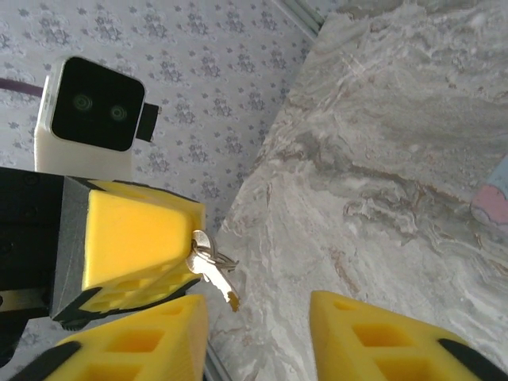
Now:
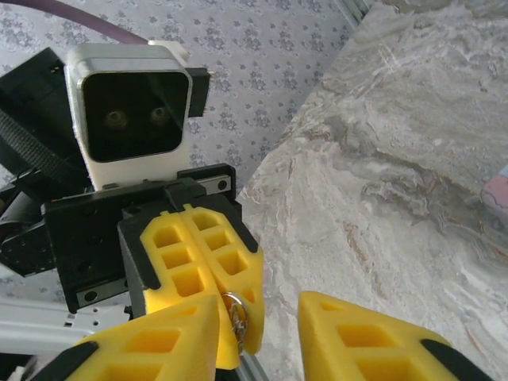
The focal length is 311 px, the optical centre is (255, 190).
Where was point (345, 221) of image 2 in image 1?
[331, 248]
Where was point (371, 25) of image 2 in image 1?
[328, 35]
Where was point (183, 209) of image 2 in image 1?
moved
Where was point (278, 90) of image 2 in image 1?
[246, 114]
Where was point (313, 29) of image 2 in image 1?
[272, 47]
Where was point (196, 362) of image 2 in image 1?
on the gripper
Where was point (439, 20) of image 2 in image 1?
[394, 20]
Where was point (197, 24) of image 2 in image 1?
[150, 60]
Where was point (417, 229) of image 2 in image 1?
[409, 250]
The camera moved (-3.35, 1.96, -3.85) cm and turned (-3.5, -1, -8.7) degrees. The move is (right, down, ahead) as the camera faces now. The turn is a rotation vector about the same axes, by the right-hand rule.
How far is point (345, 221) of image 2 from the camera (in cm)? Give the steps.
Match in image 1: (331, 248)
Lens distortion: small
Without the rotation = (331, 248) rotated by (3.5, 1, 8.7) degrees = (328, 240)
Shift in y = 240 - 221 = 19 px
Pixels from centre = 240 - 190 = 50 px
Depth = (focal length * move down - pixels from centre * move ahead) / shift = (311 * 1.96 - 50 * (-3.85)) / 19 = (609.56 - (-192.5)) / 19 = 802.06 / 19 = 42.2 cm
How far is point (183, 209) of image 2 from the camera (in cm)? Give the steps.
Match in image 1: it moved, so can't triangulate
Estimated depth ≈ 13.4 cm
